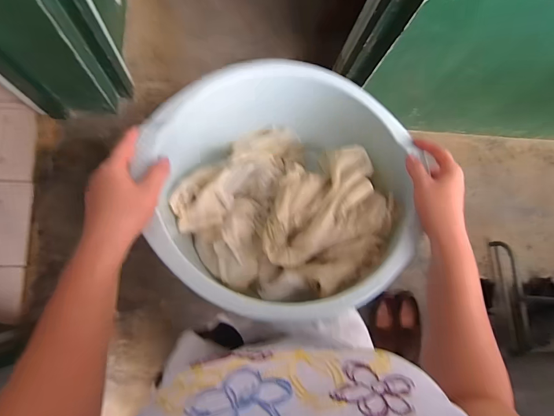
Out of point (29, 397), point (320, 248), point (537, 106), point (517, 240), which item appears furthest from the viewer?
point (517, 240)

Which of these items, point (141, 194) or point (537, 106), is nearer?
point (141, 194)

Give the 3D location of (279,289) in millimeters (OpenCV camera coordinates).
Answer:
(5, 109, 484)

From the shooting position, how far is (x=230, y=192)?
0.513 meters

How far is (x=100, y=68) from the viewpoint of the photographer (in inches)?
48.15

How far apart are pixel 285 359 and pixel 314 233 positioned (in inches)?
7.45

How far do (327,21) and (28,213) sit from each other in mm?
1412

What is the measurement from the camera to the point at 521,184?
5.297 feet

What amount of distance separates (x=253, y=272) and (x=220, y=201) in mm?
108

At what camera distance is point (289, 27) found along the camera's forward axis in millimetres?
1692

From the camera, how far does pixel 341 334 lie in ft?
1.893

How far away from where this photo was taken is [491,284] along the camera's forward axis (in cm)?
147.4

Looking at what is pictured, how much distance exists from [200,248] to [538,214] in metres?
1.702

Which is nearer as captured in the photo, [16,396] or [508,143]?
[16,396]

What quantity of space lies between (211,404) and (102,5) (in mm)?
1398

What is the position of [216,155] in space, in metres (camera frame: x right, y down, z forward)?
(-0.092, -0.081, 0.572)

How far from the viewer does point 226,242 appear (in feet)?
1.629

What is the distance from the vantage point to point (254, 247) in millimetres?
512

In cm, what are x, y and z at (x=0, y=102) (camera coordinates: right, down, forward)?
(-98.1, -37.8, 139.9)

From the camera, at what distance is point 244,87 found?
54.8 cm

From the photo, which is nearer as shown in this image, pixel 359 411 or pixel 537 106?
pixel 359 411

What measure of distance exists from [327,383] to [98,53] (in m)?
1.223

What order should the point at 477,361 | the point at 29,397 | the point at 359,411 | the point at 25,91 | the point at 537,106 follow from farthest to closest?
the point at 537,106
the point at 25,91
the point at 477,361
the point at 29,397
the point at 359,411
